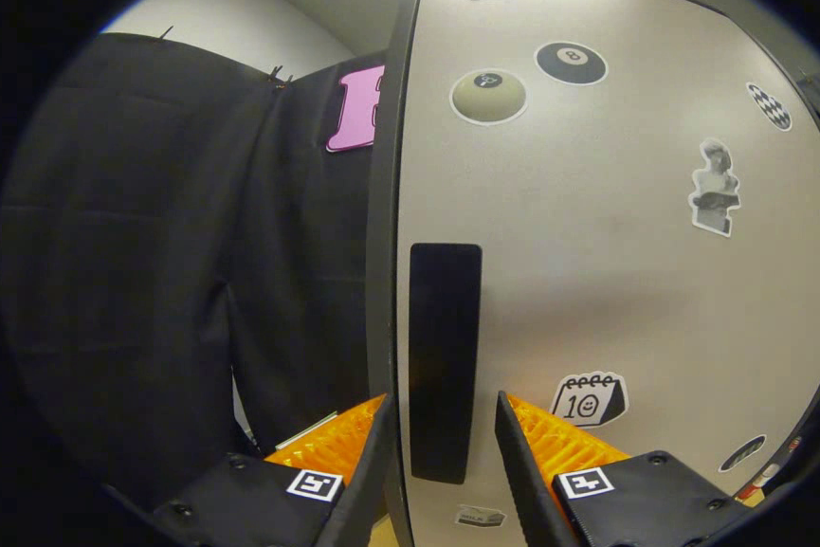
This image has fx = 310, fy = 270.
Set the gripper width for the tall black handle strip: how wide is it?
=> 0.034 m.
Let me know the depth of the tall black handle strip.
=> 0.146 m.
i need the depth for the pale grey shoe cabinet door
=> 0.132 m.
